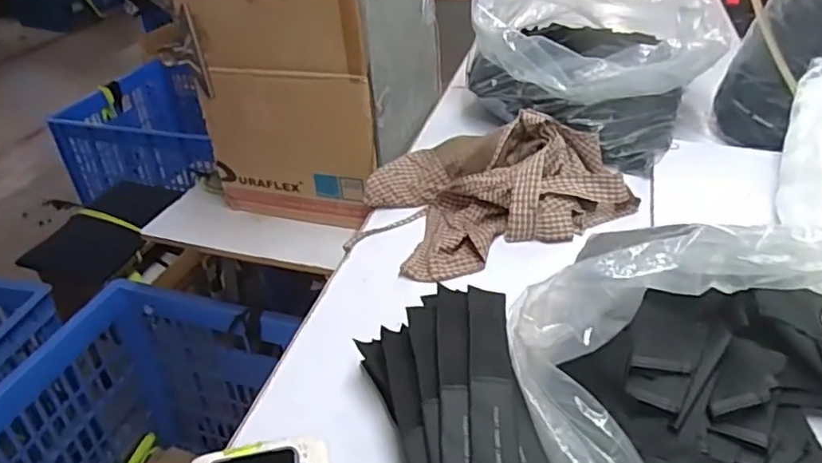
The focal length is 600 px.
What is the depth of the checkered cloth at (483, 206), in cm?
86.6
